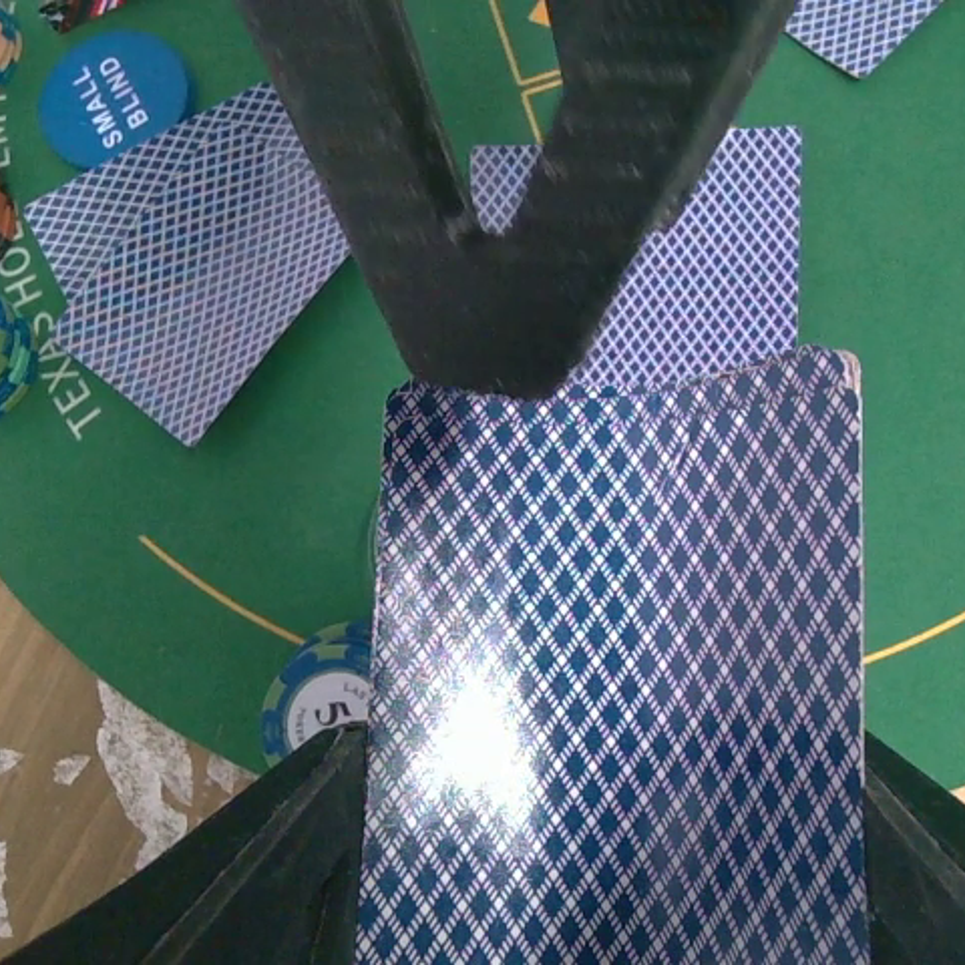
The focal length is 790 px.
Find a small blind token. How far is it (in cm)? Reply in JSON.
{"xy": [135, 97], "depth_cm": 24.2}
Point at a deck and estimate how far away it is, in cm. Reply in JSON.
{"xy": [616, 666], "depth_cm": 9.0}
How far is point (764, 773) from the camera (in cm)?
8.0
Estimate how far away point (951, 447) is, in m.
0.209
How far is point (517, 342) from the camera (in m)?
0.070
